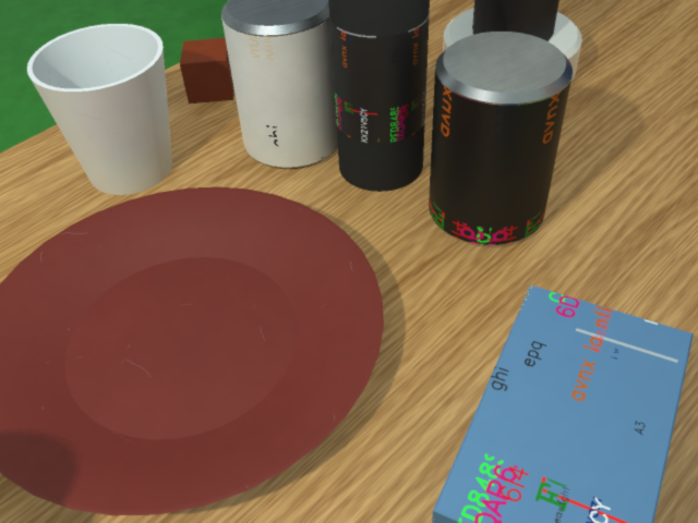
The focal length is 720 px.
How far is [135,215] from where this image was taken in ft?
1.520

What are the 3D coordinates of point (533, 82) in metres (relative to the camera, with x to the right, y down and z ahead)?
(0.097, -0.094, 0.383)

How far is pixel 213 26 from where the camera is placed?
7.870 ft

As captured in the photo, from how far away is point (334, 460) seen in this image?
35.3 cm

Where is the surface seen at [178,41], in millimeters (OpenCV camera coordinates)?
(-554, -714, 2335)

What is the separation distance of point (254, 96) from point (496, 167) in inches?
6.74

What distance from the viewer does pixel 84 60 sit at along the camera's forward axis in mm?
500

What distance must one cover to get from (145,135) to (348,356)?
0.215 metres

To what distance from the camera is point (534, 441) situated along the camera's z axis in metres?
0.275

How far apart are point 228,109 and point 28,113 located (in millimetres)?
1733

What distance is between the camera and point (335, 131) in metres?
0.515

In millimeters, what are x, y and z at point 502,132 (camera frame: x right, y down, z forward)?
(82, -69, 390)

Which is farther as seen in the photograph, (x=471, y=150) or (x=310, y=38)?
(x=310, y=38)

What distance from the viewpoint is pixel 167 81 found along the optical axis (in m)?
0.615

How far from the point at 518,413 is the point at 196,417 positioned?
6.62 inches

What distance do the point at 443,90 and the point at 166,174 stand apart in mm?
222

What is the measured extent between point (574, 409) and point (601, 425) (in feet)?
0.037

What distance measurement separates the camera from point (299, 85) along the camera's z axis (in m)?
0.469

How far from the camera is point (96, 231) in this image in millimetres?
454
